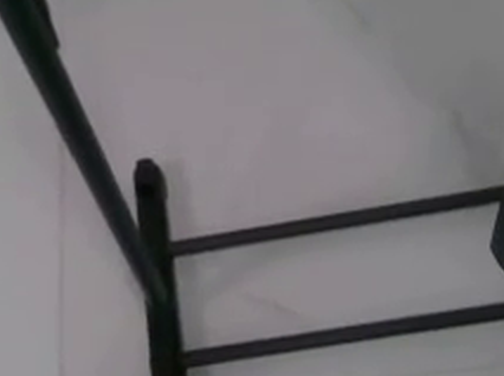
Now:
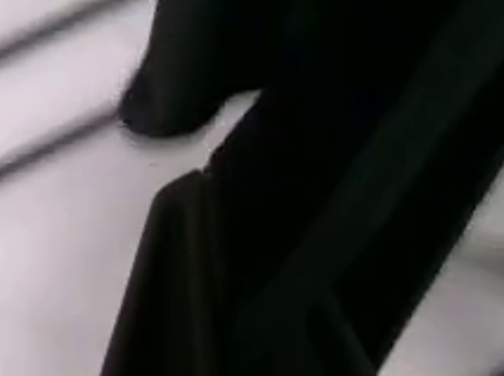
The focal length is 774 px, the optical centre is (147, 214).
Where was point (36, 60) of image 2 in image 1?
[412, 230]
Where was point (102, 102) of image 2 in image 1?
[475, 294]
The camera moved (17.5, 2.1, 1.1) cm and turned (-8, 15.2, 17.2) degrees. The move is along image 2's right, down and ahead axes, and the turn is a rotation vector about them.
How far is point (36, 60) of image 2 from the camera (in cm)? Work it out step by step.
Match in image 1: (412, 230)
Lens distortion: small
Corrected for the turn = (412, 230) rotated by (8, -15.2, -17.2) degrees = (179, 78)
Shift in x = 179 - 36 = 143 px
Pixels from centre = 179 - 147 = 32 px
Depth = (focal length × move right - pixels from centre × move ahead) / shift = (774 × 17.5 - 32 × 1.1) / 143 = (13545 - 35.2) / 143 = 13509.8 / 143 = 94.5 cm
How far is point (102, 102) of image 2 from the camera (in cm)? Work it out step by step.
Match in image 1: (475, 294)
Lens distortion: small
Corrected for the turn = (475, 294) rotated by (8, -15.2, -17.2) degrees = (248, 121)
Shift in x = 248 - 102 = 146 px
Pixels from centre = 248 - 147 = 101 px
Depth = (focal length × move right - pixels from centre × move ahead) / shift = (774 × 17.5 - 101 × 1.1) / 146 = (13545 - 111.1) / 146 = 13433.9 / 146 = 92.0 cm
